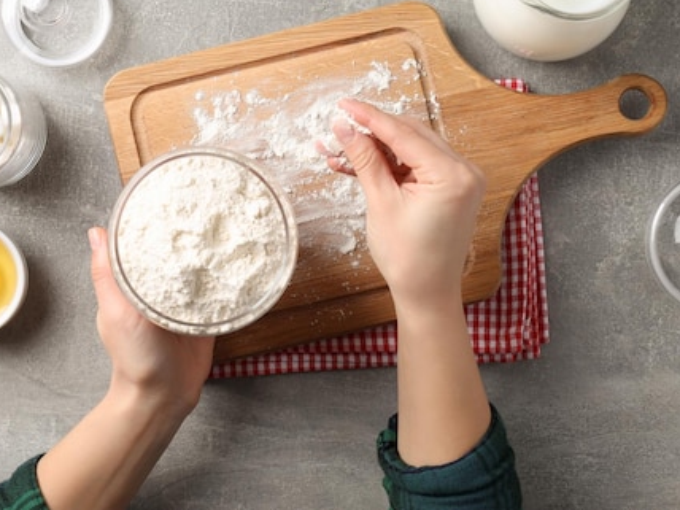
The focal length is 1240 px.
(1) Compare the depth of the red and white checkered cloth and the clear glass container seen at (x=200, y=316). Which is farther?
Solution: The red and white checkered cloth.
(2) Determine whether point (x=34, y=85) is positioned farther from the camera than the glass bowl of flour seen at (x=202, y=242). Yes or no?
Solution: Yes.
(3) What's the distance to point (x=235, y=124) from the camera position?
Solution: 35.2 inches.
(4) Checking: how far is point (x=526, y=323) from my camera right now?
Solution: 35.9 inches.
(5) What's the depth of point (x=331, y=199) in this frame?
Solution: 34.9 inches.
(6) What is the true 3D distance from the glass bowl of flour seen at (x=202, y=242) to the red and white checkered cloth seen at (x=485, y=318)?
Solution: 9.7 inches.
